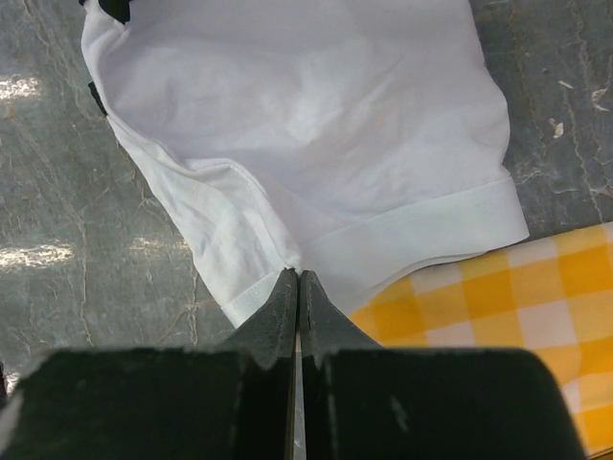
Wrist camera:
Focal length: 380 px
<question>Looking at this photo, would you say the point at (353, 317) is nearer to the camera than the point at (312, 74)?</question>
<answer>nope</answer>
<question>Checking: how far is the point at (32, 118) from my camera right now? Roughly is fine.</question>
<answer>219 mm</answer>
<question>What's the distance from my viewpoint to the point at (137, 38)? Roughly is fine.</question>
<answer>147 mm</answer>
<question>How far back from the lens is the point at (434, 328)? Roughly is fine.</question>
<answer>216 mm</answer>
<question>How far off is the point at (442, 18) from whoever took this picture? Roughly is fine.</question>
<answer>179 mm</answer>
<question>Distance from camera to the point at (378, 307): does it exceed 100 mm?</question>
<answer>yep</answer>
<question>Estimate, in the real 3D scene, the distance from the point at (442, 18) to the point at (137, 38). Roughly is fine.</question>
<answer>139 mm</answer>
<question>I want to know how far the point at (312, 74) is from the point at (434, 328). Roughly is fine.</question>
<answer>153 mm</answer>
